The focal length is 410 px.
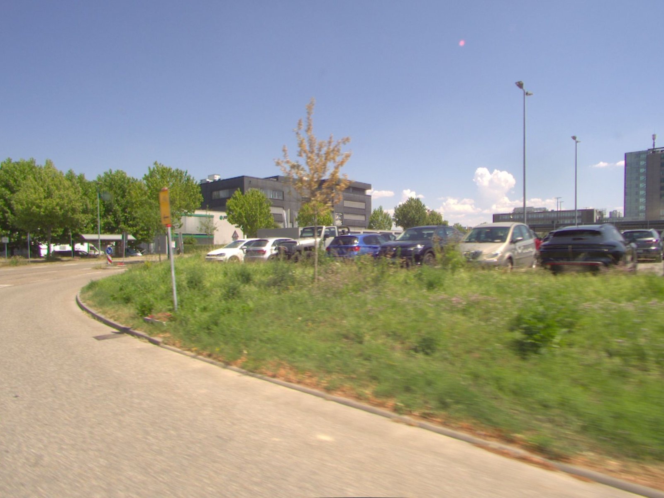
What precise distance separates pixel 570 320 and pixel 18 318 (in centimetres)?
1189

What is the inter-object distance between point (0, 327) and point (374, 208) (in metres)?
72.1

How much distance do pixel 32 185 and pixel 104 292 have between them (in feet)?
112

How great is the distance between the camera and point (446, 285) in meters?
8.92

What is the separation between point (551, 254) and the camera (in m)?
9.55

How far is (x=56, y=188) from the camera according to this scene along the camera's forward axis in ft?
133

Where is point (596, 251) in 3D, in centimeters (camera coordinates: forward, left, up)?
(892, -604, -5)

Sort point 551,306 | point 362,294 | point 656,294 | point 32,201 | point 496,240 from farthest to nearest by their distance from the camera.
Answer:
1. point 32,201
2. point 496,240
3. point 362,294
4. point 656,294
5. point 551,306

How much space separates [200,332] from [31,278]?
2369 centimetres

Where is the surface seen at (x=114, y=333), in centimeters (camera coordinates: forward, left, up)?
(826, 424, -159)

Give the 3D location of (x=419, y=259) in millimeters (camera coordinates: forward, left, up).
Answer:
(12710, -2781, -338)

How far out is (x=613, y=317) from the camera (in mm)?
5317

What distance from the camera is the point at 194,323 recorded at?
7124 millimetres

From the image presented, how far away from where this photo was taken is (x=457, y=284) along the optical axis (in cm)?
902

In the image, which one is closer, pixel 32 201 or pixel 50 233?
pixel 32 201

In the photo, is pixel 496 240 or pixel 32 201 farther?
pixel 32 201

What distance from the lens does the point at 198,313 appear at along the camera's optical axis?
25.1 ft

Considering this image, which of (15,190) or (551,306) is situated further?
(15,190)

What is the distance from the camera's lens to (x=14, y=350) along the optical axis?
6795 millimetres

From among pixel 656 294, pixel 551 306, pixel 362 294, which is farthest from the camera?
pixel 362 294

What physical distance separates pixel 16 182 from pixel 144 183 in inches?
660

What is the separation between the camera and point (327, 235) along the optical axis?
1762cm

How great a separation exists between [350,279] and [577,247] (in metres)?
5.40
